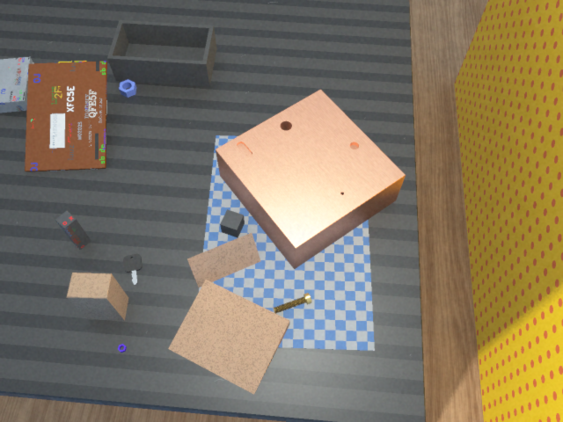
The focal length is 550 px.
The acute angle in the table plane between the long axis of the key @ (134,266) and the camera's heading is 13°.
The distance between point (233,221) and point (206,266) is 8 cm.
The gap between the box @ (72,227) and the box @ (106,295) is 8 cm.
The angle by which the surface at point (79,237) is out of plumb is 0°.
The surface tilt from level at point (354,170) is 0°.
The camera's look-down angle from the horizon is 61°.
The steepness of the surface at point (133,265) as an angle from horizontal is 1°.
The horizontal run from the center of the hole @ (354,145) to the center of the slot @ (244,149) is 16 cm.
